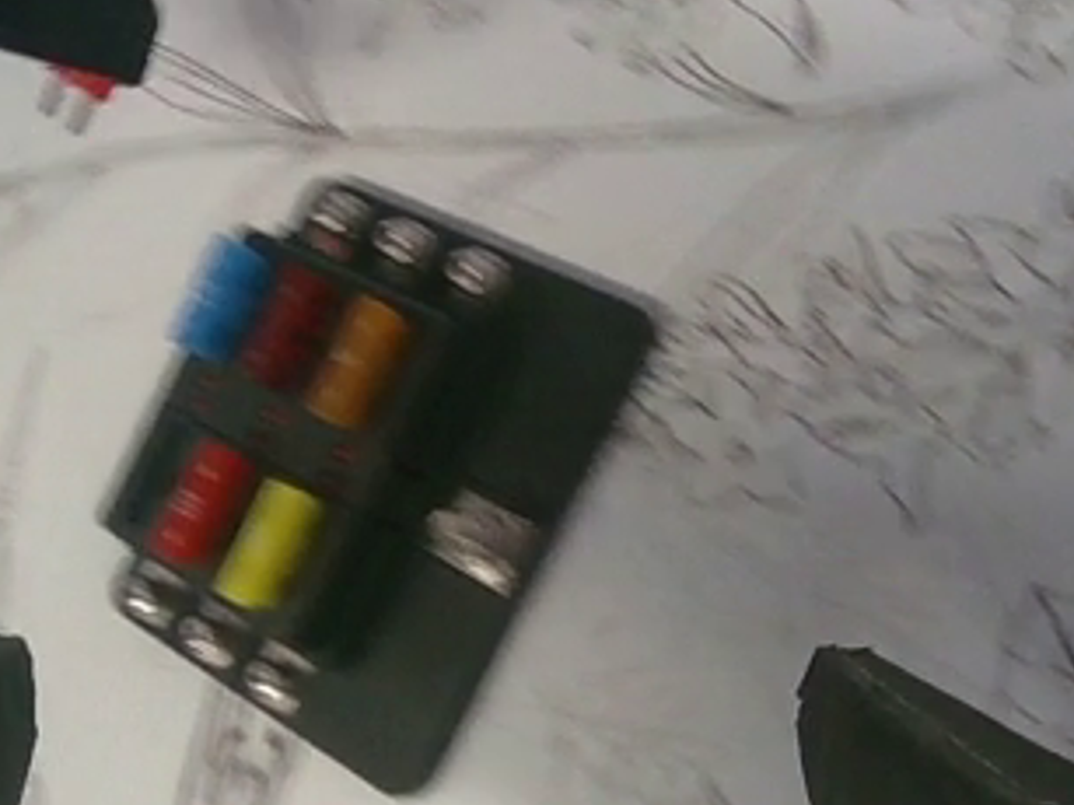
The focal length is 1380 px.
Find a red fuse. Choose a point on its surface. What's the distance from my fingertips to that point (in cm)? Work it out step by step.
Where the fingertips would meet: pixel (382, 675), depth ≈ 14.9 cm
Red fuse: pixel (208, 498), depth ≈ 21.2 cm
Ahead = object depth - fingertip depth = 21.2 - 14.9 = 6.3 cm
Right of the fingertips ≈ -2.9 cm
Down from the fingertips ≈ -2.0 cm
Straight-line distance = √(ahead² + right² + down²) = √(6.3² + (-2.9)² + (-2.0)²) = 7.2 cm
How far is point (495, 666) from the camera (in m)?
0.217
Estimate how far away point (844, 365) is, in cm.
20.0
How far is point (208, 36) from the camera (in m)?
0.265
